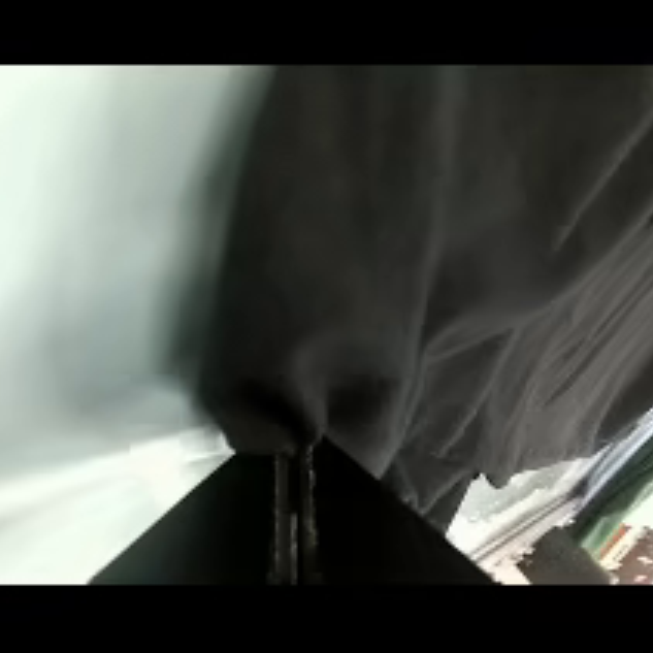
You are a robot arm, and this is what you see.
From where the picture was taken, the spot at pixel (119, 125) is about 4 in away.
Looking through the camera, the spot at pixel (112, 153) is about 4 in away.
From the viewpoint of this photo, the spot at pixel (97, 159) is 4 in away.
The spot at pixel (143, 119) sits 4 in from the camera.
